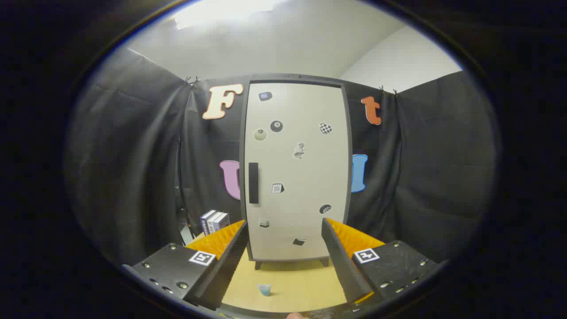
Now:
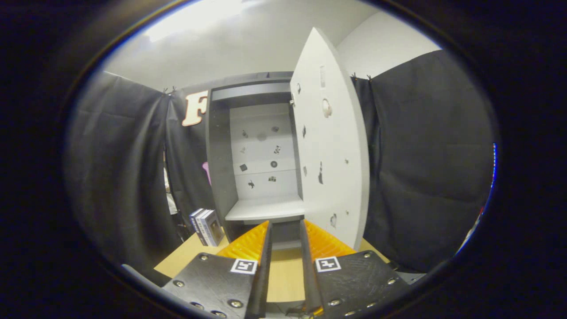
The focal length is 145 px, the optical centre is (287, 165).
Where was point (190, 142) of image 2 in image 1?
[209, 138]
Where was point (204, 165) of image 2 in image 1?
[222, 163]
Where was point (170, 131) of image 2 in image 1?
[188, 123]
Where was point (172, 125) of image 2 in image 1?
[191, 116]
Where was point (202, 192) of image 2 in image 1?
[215, 192]
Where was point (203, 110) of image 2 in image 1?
[227, 104]
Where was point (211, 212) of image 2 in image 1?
[224, 215]
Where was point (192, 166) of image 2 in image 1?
[207, 163]
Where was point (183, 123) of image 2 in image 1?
[204, 116]
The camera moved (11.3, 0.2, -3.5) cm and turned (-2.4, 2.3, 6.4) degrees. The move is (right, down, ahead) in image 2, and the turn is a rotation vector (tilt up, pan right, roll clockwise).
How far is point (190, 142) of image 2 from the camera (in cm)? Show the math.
In image 1: (209, 138)
Lens distortion: too large to triangulate
Depth by eye ≈ 82.4 cm
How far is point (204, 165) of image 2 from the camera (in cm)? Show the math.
In image 1: (222, 163)
Lens distortion: too large to triangulate
Depth by eye ≈ 85.5 cm
